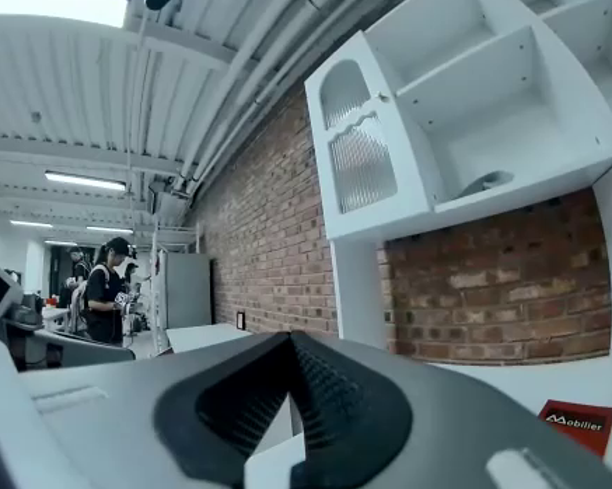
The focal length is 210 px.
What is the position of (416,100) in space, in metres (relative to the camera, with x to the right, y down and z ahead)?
(0.300, -0.375, 0.455)

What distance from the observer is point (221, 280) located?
6.906 feet

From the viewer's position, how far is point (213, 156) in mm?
1926

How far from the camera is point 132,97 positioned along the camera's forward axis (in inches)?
53.48

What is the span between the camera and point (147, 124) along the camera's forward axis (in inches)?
69.11

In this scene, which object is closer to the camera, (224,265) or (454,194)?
(454,194)

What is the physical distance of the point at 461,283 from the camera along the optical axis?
589 millimetres

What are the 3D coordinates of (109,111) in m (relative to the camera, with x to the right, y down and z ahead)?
(-2.026, -1.358, 1.412)

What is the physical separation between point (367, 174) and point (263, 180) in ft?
3.795

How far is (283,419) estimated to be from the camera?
96.8 centimetres

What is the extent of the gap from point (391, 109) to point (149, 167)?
3.048 meters

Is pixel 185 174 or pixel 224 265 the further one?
pixel 185 174

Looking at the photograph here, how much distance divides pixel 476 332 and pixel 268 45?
6.773ft

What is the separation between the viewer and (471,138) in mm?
497

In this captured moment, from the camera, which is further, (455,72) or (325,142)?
(325,142)

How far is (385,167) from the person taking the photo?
0.477 metres

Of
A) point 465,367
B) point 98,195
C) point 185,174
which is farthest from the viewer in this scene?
point 98,195

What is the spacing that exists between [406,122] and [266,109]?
1.468 metres

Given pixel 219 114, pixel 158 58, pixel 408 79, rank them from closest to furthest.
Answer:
1. pixel 408 79
2. pixel 158 58
3. pixel 219 114

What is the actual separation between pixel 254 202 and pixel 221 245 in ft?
2.564

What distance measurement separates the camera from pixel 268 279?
143.0cm

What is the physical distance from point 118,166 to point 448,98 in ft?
11.033

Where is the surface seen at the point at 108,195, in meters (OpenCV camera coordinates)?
(-3.774, -0.883, 3.008)
